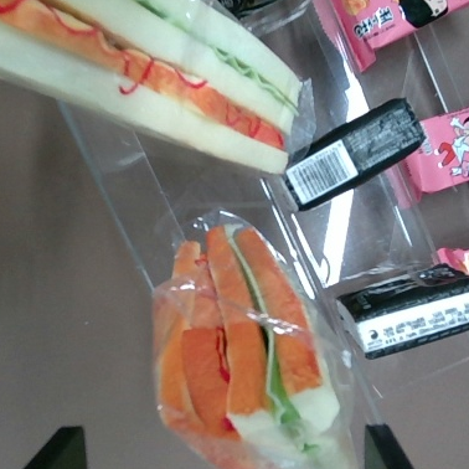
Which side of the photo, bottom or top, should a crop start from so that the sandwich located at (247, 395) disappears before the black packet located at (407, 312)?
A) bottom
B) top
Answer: A
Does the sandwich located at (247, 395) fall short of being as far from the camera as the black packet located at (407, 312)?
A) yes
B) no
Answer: A
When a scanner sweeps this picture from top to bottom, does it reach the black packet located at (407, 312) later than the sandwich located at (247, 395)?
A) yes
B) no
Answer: B
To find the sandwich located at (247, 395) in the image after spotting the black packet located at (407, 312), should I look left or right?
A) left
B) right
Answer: A
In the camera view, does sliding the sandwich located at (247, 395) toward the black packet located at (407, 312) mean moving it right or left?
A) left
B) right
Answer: B
